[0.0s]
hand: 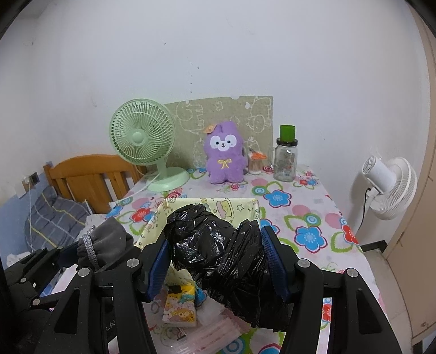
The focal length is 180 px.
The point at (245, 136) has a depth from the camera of 65.5 cm.
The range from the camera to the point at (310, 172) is 60.6 cm.
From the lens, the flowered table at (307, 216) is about 39.8 cm away.
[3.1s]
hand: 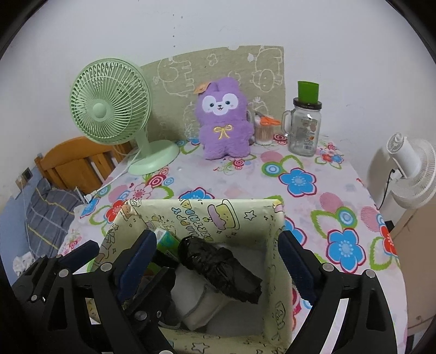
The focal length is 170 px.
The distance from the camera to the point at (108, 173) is 64.6 cm.
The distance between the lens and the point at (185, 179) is 38.1 cm.
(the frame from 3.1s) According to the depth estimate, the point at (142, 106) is 29.8 cm from the camera.
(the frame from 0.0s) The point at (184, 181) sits 63.1 cm from the camera.
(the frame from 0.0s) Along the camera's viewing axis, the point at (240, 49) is 50.3 cm out.
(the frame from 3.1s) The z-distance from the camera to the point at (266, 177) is 34.5 cm.
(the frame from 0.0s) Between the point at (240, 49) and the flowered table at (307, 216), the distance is 58.9 cm.
